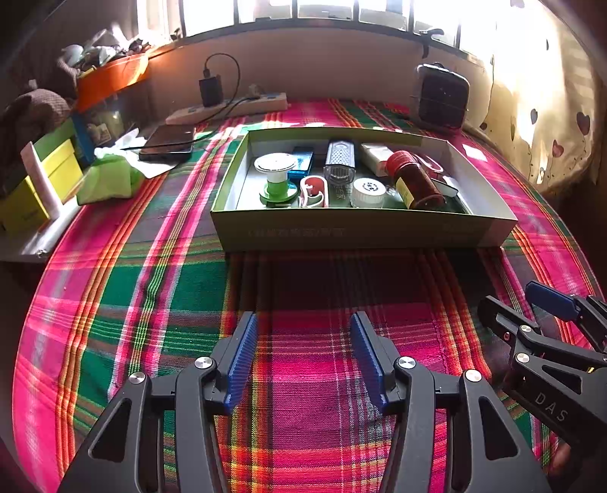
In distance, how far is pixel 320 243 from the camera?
0.504ft

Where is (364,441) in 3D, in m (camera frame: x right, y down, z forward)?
(0.030, 0.089, 0.084)

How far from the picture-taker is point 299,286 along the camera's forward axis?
0.469 ft

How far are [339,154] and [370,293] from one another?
13.4cm

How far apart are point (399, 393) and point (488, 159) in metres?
0.453

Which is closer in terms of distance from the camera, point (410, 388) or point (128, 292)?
point (410, 388)

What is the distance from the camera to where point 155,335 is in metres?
0.119

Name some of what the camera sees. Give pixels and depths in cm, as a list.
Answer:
- grater [340,161]: 19.2 cm
- shallow box [360,229]: 14.3 cm
- green spool [277,178]: 17.7 cm
- white tub [367,192]: 16.8 cm
- red-capped jar [415,178]: 16.4 cm
- plaid cloth [159,288]: 14.1 cm

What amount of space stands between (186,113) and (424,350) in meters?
0.532

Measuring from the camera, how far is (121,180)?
0.197 metres

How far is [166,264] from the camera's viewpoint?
15.5 centimetres

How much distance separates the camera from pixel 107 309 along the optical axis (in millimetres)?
128

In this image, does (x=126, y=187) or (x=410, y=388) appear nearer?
(x=410, y=388)

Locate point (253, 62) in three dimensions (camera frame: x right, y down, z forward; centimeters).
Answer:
(-11.5, -46.1, 40.0)

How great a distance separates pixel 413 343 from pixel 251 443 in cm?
10.2

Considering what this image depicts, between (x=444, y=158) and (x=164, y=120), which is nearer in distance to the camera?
(x=444, y=158)

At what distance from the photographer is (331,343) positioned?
0.392 feet

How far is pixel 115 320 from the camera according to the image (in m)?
0.123
